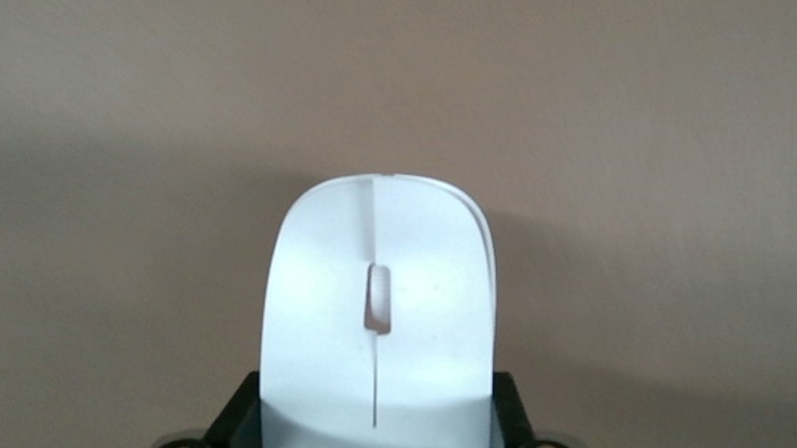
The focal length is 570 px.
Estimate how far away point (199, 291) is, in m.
0.206
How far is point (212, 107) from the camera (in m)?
0.204
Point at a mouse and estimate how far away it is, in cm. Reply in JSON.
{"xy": [378, 340], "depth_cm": 13.0}
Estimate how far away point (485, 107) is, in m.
0.203
